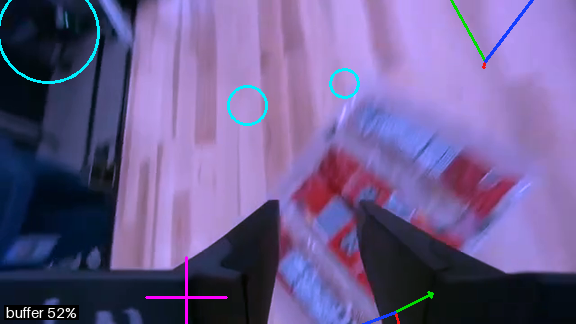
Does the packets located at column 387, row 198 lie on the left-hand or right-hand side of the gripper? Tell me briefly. My answer: right.
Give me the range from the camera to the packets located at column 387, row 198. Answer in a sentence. The packets located at column 387, row 198 sit about 0.272 m away.
